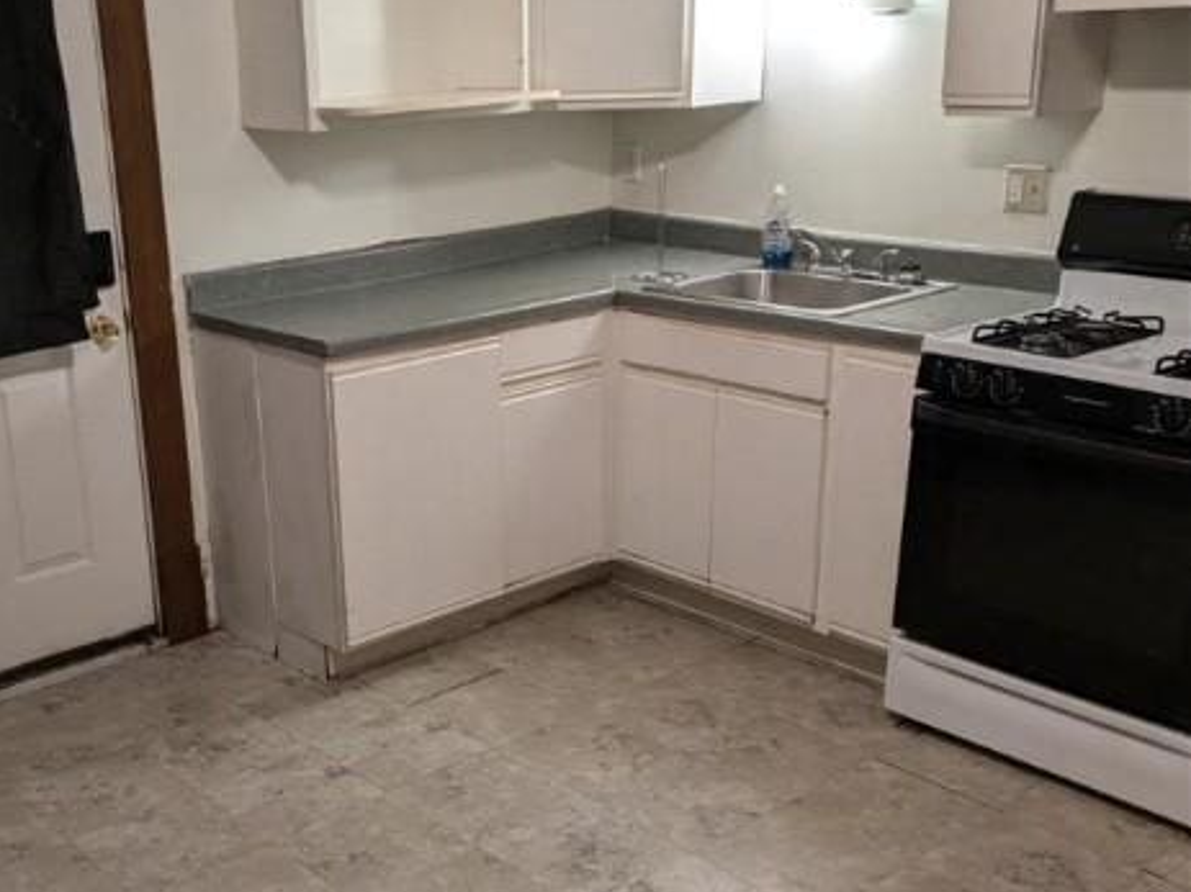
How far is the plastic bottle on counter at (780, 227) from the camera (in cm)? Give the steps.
Opposite edges: (778, 184), (777, 270)
Physical span ≈ 24.4 cm
Span in pixels = sqrt((778 - 777)^2 + (270 - 184)^2) = 86 px
Focal length ≈ 1460 px
Distance = focal length * physical span / span in pixels = 1460 * 24.4 / 86 = 414.2 cm
